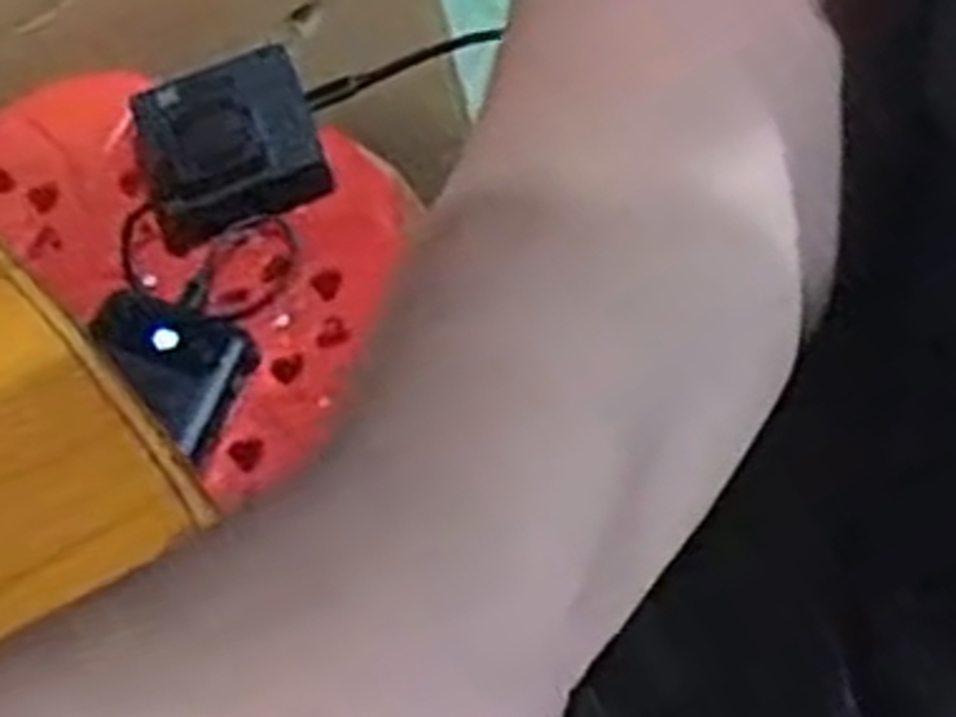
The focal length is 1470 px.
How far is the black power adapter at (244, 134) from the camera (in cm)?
69.4
